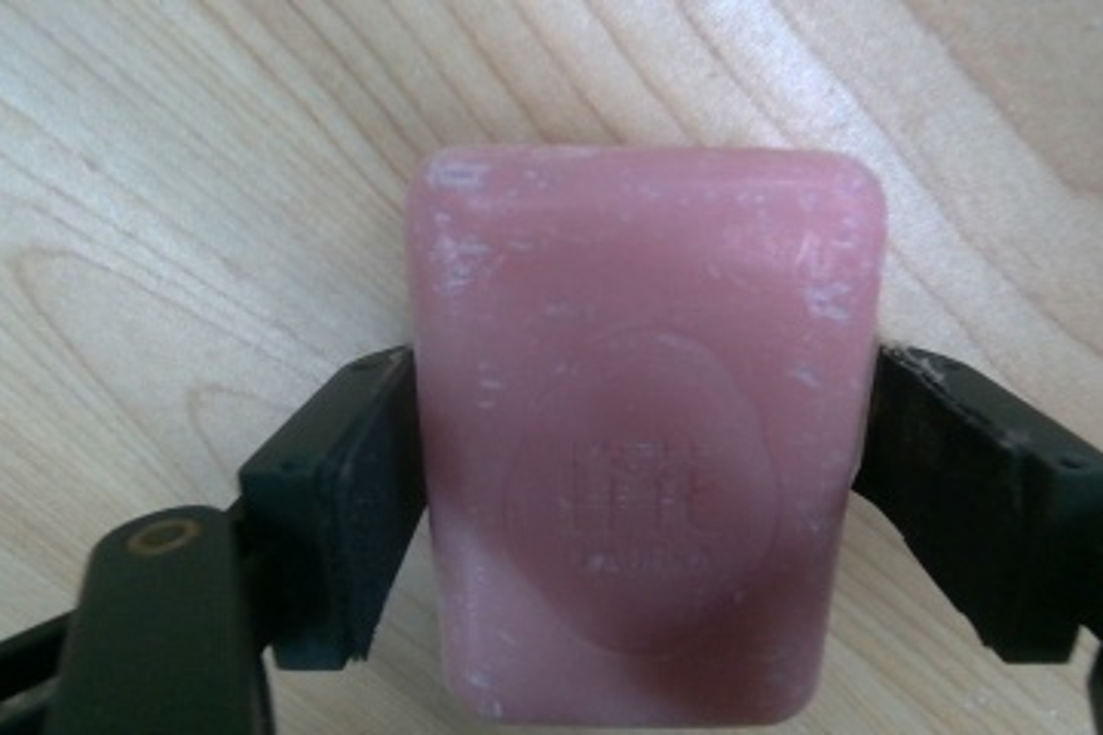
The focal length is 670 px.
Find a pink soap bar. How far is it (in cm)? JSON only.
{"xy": [648, 283], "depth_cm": 6.0}
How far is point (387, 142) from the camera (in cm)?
8.8
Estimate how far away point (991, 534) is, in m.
0.066
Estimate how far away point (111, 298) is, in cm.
9.6
